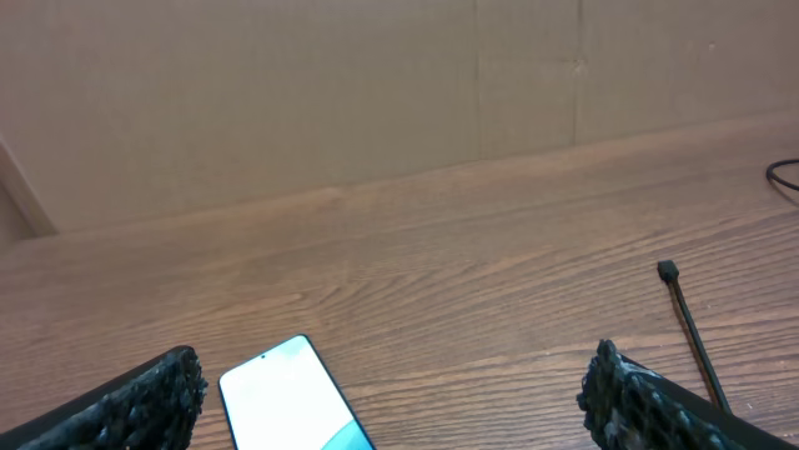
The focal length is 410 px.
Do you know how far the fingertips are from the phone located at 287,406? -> It's 22.3 centimeters.
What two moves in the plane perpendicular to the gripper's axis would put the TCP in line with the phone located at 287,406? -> It's 7.8 centimeters left and 16.6 centimeters down in the gripper's frame.
